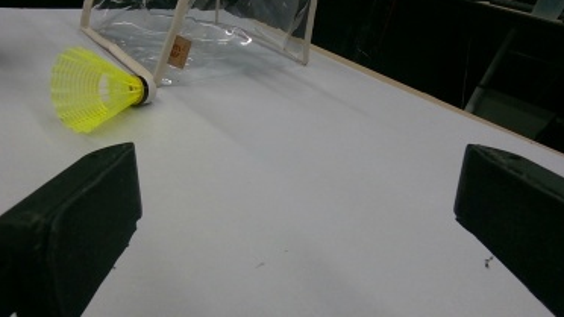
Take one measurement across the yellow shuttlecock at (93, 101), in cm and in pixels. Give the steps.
Physical size ≈ 6.1 cm
Opposite edges: (80, 131), (111, 63)
Apparent size = √((111 - 80)² + (131 - 63)²) = 75 px
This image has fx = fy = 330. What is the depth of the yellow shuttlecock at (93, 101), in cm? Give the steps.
Depth = focal length · physical size / apparent size = 330 · 6.1 / 75 = 26.8 cm
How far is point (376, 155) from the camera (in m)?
0.311
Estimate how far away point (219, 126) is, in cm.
30.4
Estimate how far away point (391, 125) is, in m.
0.376
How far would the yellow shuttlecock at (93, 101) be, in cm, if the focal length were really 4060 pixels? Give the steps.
Depth = focal length · physical size / apparent size = 4060 · 6.1 / 75 = 330.2 cm
